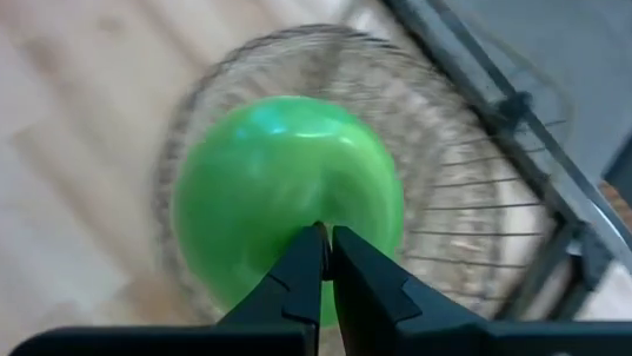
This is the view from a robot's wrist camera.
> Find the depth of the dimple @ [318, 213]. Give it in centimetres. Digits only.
11.0
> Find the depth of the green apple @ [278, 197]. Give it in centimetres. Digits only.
10.7
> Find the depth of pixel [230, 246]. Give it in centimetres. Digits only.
10.9
